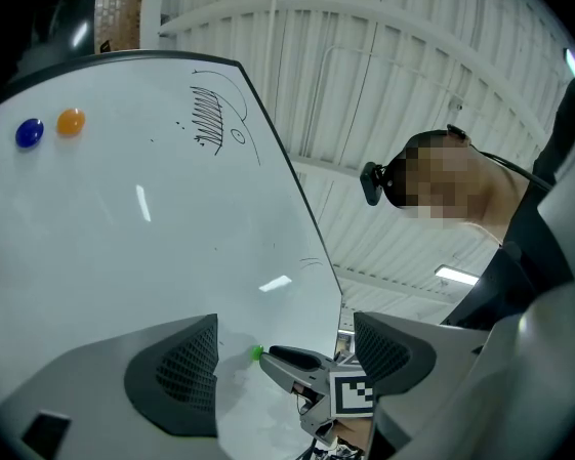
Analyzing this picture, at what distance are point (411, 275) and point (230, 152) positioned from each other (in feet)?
10.671

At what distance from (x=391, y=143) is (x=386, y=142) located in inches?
1.63

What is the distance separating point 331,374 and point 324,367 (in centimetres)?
3.9

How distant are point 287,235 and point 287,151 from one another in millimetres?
1432

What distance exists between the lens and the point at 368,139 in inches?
49.22

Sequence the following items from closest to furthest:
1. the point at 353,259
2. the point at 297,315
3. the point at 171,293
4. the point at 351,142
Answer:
1. the point at 171,293
2. the point at 297,315
3. the point at 351,142
4. the point at 353,259

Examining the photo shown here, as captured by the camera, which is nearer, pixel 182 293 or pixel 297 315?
pixel 182 293

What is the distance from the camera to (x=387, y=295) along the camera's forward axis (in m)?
2.776

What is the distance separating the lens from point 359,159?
1400 mm

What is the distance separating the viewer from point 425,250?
1.844 meters

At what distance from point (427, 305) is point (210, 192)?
462.7cm

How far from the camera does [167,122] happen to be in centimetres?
14.8

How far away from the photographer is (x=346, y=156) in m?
1.419

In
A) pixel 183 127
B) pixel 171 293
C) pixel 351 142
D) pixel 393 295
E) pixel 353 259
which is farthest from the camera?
pixel 393 295

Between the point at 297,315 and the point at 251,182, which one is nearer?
the point at 251,182

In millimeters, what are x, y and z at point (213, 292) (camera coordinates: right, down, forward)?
(-98, 81, 183)

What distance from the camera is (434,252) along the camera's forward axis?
1808 mm

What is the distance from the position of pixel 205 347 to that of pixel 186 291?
0.118 meters

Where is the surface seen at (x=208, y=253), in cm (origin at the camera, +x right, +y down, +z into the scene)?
(-10.3, 3.0, 18.8)

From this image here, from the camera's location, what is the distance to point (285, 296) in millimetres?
337

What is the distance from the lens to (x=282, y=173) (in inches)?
16.13

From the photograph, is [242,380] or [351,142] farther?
[351,142]

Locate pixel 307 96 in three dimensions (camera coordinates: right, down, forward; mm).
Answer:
(174, -1180, 1134)
